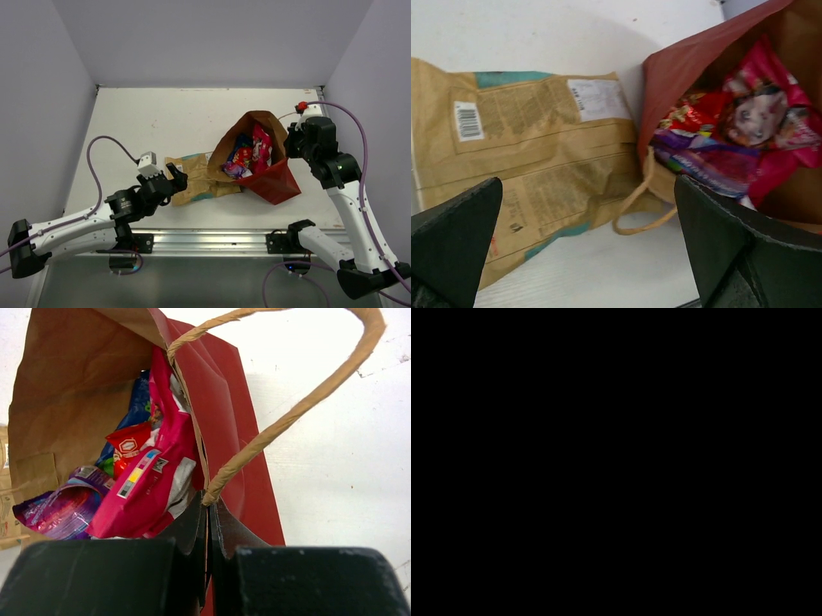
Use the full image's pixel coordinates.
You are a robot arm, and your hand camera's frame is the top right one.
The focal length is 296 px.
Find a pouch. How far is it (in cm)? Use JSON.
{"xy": [525, 154], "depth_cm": 30.5}
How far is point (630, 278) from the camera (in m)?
0.376
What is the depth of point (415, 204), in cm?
25.2
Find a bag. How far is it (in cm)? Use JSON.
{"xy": [698, 63], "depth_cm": 34.4}
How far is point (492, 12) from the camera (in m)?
0.349
